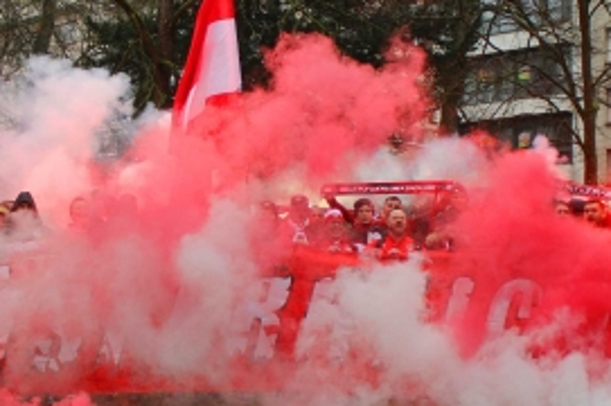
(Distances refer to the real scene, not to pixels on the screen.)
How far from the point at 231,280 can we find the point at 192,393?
3.18 feet

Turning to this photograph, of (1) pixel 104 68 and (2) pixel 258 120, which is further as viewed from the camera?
(1) pixel 104 68

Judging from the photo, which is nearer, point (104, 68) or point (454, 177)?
point (454, 177)

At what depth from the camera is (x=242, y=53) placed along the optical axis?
19.5 meters

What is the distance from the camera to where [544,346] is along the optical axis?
8981 millimetres

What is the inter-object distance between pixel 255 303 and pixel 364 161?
1712mm

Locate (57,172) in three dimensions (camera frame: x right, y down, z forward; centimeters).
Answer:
(-242, -30, 1155)

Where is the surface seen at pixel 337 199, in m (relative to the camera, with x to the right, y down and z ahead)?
(0.27, -0.03, 10.60)

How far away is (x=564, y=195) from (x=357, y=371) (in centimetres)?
215

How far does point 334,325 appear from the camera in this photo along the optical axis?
367 inches

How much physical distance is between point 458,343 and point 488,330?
0.83 ft

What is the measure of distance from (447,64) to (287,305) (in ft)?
44.4

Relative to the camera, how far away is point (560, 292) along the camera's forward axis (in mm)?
9201

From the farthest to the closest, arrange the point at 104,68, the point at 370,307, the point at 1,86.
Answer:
the point at 104,68 → the point at 1,86 → the point at 370,307

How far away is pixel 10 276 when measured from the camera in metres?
9.52

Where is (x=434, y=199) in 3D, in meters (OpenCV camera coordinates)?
(1.10, -0.03, 10.49)

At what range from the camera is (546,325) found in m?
9.07

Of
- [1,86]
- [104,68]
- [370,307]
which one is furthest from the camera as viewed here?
[104,68]

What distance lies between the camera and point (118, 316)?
933cm

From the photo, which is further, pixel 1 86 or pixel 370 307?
pixel 1 86

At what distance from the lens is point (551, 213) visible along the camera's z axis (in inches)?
370

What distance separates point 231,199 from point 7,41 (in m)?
7.44

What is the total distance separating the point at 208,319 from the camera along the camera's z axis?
9314 millimetres
